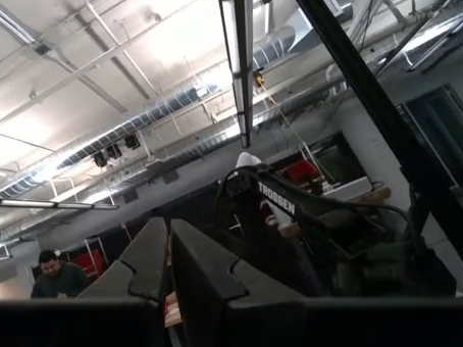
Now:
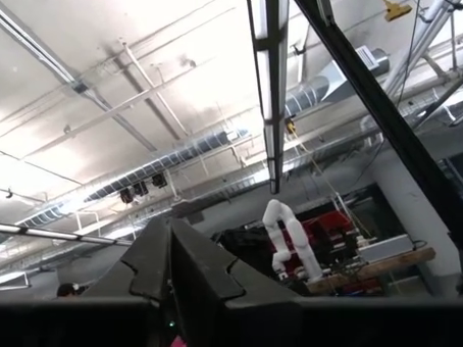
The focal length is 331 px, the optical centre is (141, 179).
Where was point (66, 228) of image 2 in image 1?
[42, 196]
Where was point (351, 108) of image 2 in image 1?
[317, 58]
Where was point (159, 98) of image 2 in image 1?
[126, 56]
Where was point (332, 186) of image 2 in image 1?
[300, 136]
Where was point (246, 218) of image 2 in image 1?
[219, 174]
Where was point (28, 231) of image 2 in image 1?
[2, 202]
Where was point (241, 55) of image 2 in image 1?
[206, 6]
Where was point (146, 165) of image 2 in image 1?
[117, 127]
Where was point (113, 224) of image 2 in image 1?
[89, 188]
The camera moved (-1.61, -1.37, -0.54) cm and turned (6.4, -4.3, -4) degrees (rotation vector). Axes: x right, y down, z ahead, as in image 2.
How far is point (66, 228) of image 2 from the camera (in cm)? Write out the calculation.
In image 1: (42, 196)
Lens distortion: small
Corrected for the turn = (42, 196) rotated by (-6.4, 4.3, 4) degrees = (65, 227)
Disparity in x = 65 − 66 = -1 px, too small to triangulate
Estimated depth ≈ 545.3 cm
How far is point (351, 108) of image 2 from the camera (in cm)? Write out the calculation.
In image 1: (317, 58)
Lens distortion: small
Corrected for the turn = (317, 58) rotated by (-6.4, 4.3, 4) degrees = (351, 107)
Disparity in y = 107 − 108 = -1 px, too small to triangulate
Estimated depth ≈ 436.2 cm
